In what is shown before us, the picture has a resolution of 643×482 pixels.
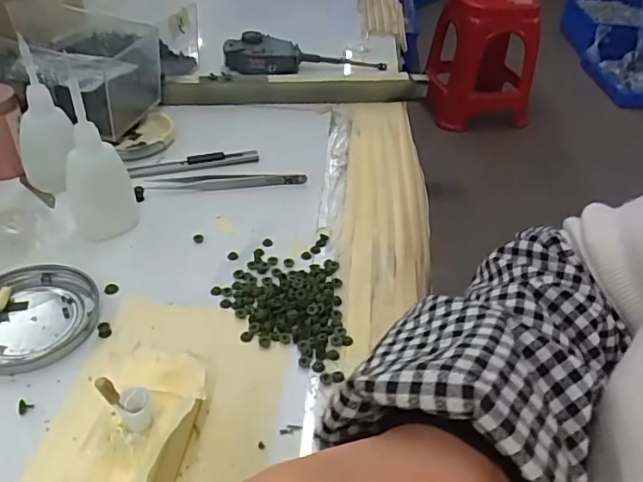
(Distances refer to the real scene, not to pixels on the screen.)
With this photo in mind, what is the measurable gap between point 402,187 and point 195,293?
19.6cm

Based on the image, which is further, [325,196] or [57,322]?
[325,196]

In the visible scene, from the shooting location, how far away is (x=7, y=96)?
416 mm

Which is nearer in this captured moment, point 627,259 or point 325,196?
point 627,259

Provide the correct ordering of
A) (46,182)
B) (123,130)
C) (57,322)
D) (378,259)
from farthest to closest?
1. (123,130)
2. (46,182)
3. (378,259)
4. (57,322)

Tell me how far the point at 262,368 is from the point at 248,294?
2.20 inches

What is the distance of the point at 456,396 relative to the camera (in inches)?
7.56

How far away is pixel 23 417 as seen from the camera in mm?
275

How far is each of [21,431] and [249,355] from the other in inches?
4.75

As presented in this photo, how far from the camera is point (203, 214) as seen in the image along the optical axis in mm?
413

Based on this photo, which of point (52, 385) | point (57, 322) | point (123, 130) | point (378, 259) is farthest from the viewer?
point (123, 130)

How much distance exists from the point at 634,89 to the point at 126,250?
8.887 feet

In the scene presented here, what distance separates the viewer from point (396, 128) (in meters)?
0.528

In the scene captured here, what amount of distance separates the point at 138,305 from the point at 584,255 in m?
0.276

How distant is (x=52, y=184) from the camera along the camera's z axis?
42.3 cm

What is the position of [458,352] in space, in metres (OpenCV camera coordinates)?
(0.054, 0.044, 0.214)

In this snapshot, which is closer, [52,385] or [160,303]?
[52,385]

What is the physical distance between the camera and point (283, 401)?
293 millimetres

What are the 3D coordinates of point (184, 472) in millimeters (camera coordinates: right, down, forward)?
(-65, 110, 258)

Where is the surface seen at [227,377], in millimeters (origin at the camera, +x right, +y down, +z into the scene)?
(-52, 76, 302)

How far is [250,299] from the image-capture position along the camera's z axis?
344 millimetres

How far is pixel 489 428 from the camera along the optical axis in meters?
0.186

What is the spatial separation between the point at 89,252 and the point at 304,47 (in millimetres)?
1002
